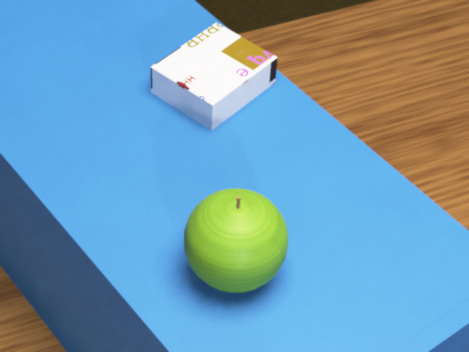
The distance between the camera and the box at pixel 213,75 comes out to 83.8 cm.
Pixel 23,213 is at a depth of 82.9 cm.
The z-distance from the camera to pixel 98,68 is 88.4 cm.
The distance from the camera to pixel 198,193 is 78.7 cm.
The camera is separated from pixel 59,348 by 90.7 cm.
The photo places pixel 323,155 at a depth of 82.2 cm.
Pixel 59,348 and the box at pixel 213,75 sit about 28.2 cm from each other.
